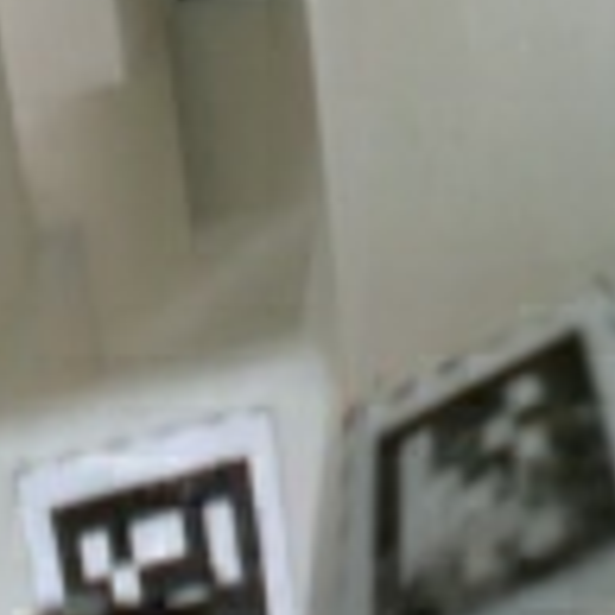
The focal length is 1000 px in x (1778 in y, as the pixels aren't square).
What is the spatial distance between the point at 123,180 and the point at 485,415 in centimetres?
10.1

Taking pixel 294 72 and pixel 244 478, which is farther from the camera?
pixel 294 72

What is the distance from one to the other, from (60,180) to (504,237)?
0.10 m

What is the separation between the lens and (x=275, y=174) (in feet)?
0.61

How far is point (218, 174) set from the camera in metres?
0.19

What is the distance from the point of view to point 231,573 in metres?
0.10

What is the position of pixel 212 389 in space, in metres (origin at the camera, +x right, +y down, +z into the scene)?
(-0.009, 0.004, 0.098)

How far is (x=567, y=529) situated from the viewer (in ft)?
0.23

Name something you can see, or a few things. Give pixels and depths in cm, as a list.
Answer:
- tagged post (504, 554): 7.3 cm

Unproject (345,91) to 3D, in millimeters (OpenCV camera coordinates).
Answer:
(3, -11, 88)

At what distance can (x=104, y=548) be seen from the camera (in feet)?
0.34

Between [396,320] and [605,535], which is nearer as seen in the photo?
[605,535]

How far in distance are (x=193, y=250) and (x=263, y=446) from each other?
9.0 cm

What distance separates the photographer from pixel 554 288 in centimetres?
9.1

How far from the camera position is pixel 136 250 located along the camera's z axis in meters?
0.17

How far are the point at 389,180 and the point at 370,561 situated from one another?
0.02 meters

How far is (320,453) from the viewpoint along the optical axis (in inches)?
3.85

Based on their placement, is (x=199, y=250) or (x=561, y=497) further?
(x=199, y=250)
